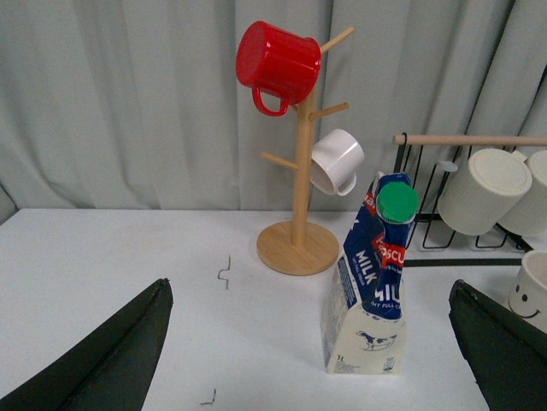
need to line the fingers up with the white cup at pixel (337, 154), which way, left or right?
right
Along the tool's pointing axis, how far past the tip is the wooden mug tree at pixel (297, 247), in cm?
about 34.0cm
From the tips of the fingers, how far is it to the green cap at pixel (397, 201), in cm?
about 18.0cm
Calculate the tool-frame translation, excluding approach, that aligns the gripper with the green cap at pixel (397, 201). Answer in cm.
right 8.5cm / down 5.3cm
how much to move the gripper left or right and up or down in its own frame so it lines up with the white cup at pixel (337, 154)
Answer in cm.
right 7.7cm / down 9.4cm
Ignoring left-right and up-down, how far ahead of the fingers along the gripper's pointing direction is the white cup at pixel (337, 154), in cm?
about 35.5cm
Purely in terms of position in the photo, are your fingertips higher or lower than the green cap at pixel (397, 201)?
lower
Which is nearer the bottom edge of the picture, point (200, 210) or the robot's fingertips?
the robot's fingertips
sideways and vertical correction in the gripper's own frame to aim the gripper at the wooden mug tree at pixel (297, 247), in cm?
right 2.7cm / down 23.6cm
